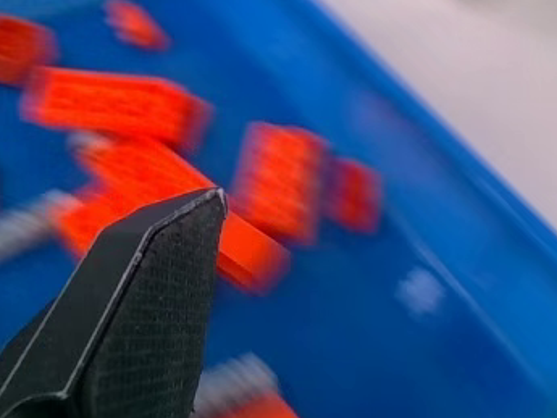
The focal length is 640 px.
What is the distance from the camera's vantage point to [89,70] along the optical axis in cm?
34.5

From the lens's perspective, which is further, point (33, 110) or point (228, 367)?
point (33, 110)

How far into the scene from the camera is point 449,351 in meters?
0.25

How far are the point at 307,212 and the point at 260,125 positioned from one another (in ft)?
0.19

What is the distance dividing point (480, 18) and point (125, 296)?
39.0cm

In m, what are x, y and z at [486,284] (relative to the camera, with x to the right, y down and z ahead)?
(0.084, 0.031, 0.252)

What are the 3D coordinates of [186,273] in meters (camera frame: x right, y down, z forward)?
(-0.012, 0.009, 0.088)

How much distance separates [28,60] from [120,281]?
30.5cm

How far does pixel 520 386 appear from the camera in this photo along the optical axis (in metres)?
0.24

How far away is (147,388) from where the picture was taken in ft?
0.24

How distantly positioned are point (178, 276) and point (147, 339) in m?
0.01

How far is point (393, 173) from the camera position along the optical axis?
0.28 metres

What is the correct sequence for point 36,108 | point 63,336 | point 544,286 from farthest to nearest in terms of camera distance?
point 36,108 → point 544,286 → point 63,336

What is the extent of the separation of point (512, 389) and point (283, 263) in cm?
10.5

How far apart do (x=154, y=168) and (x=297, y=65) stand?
9.0cm

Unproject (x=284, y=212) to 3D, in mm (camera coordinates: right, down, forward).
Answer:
(3, 1, 281)

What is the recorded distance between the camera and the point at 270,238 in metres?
0.28

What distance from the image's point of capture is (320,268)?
273mm

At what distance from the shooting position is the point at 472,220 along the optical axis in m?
0.25

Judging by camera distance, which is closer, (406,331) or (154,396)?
(154,396)

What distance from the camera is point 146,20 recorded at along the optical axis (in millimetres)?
368

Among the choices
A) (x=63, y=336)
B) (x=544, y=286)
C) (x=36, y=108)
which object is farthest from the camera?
(x=36, y=108)

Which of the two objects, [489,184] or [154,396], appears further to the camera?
[489,184]
